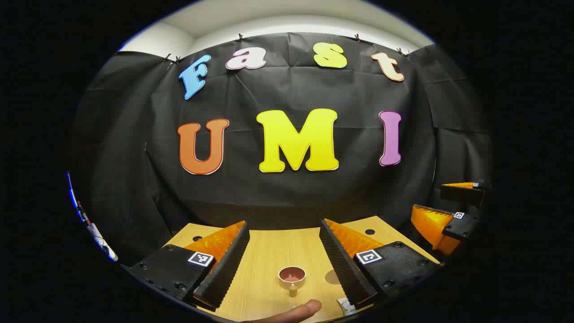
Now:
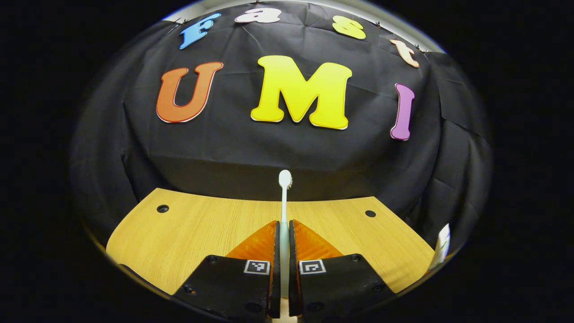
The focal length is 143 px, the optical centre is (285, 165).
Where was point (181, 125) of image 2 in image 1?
[205, 176]
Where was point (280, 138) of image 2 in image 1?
[284, 184]
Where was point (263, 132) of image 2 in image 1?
[271, 181]
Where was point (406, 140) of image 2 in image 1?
[397, 163]
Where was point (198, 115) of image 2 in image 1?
[218, 168]
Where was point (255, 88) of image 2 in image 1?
[258, 143]
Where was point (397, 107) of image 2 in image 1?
[384, 136]
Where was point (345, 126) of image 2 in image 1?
[336, 166]
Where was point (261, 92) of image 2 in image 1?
[264, 148]
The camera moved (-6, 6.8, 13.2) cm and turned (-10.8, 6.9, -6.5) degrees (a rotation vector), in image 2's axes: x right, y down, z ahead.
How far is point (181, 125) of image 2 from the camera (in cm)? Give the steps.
Match in image 1: (205, 176)
Lens distortion: too large to triangulate
Estimated depth ≈ 38.6 cm
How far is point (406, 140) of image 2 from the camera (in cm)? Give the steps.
Match in image 1: (397, 163)
Lens distortion: too large to triangulate
Estimated depth ≈ 47.9 cm
